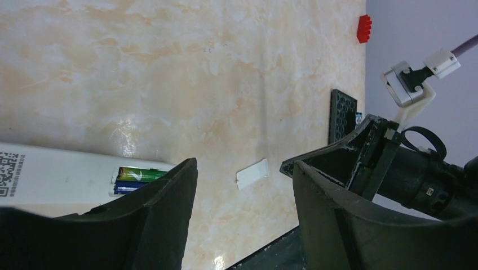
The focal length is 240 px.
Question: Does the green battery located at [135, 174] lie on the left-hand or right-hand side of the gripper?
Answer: Left

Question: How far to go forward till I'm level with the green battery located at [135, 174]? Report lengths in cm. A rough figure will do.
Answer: About 2 cm

